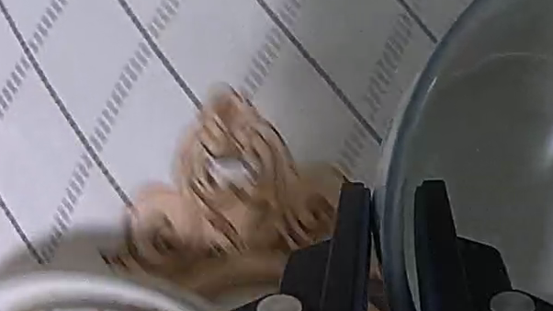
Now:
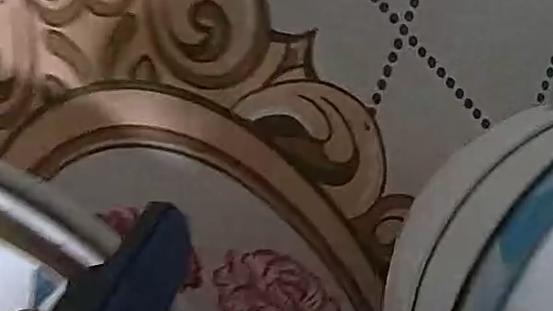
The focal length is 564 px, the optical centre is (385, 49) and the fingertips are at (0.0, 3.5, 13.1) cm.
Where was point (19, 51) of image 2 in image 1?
[189, 225]
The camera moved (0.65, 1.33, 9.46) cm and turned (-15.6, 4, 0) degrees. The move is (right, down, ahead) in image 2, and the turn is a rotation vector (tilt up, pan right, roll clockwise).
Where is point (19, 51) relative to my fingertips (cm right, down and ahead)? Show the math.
Match in image 1: (189, 225)
Lens distortion: too large to triangulate
Depth by eye ≈ 14.7 cm
Right of the camera ≈ -11.2 cm
Down from the camera ≈ 0.1 cm
From the fingertips = (right, down, depth) − fingertips = (-11.2, 0.1, 14.7) − (0.0, 3.5, 13.1) = (-11.2, -3.4, 1.6) cm
Would the fingertips close on that exact spot? no
